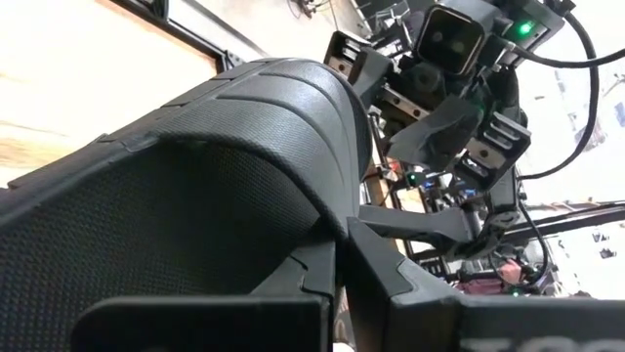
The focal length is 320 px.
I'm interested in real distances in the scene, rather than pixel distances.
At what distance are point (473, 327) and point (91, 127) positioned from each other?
462mm

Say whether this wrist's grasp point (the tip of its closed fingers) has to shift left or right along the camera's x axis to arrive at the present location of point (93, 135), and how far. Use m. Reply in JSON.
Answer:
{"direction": "left", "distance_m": 0.281}

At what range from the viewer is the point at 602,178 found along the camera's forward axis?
341.5 cm

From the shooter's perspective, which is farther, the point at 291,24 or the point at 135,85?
the point at 291,24

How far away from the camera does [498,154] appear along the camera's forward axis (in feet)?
0.813

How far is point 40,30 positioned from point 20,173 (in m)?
0.180

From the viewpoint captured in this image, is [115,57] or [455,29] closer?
[455,29]

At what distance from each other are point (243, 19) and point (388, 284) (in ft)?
10.044

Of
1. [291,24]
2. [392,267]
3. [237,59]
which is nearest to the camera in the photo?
[392,267]

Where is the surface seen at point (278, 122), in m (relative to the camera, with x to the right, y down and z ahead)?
(-0.011, -0.017, 0.094)

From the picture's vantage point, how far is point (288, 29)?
11.514 feet

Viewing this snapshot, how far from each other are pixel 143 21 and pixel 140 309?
604mm

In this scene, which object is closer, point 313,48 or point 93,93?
point 93,93

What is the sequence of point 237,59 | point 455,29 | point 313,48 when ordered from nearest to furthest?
1. point 455,29
2. point 237,59
3. point 313,48

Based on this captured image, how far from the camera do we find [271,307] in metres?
0.034

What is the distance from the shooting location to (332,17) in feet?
16.877

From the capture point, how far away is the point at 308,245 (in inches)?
3.19

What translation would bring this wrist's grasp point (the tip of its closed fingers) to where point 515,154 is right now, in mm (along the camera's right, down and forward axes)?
(144, -38, 132)

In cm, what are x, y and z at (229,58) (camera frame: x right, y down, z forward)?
(-17.7, -25.2, 66.1)

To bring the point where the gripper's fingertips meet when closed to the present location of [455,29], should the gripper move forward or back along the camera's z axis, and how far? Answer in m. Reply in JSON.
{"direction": "forward", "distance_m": 0.116}

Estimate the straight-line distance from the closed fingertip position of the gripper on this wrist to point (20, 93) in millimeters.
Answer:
403

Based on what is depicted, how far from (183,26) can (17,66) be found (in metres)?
0.289

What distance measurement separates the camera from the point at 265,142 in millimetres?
83

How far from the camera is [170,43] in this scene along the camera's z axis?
1.790 ft

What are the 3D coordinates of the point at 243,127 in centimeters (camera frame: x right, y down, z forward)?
(-1.9, -1.4, 8.5)

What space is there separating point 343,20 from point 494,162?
583.0 centimetres

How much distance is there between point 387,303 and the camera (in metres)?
0.060
